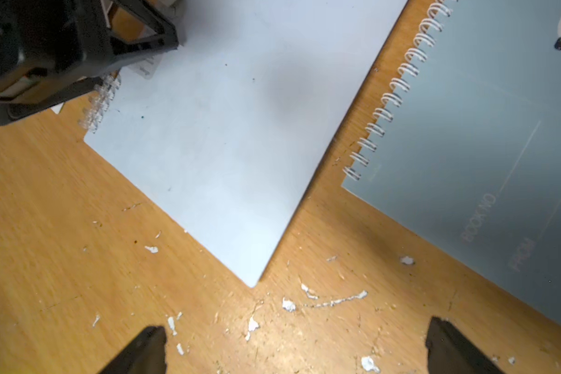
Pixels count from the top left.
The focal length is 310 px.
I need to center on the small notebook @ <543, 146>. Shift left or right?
Right
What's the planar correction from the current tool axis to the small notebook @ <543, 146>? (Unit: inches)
Right 4.5 in, then up 1.2 in
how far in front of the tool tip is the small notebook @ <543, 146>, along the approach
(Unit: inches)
2.7 in
